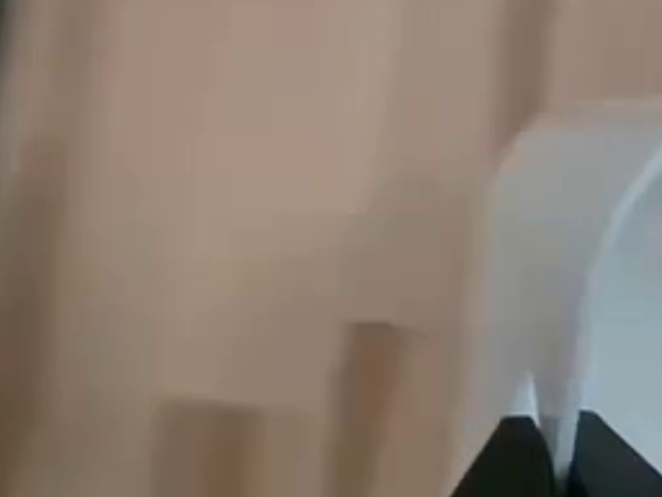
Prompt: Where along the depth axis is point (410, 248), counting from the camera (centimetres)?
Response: About 21.6 cm from the camera.

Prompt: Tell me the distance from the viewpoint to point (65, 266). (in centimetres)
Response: It's roughly 21.4 cm from the lens.

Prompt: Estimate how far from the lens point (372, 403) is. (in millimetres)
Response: I'd estimate 207 mm.

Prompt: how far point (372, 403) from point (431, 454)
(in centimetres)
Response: About 2.0 cm, straight-line.

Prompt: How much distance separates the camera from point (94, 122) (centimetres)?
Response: 22.2 cm.

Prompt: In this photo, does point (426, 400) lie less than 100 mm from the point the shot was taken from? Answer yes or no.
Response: No.

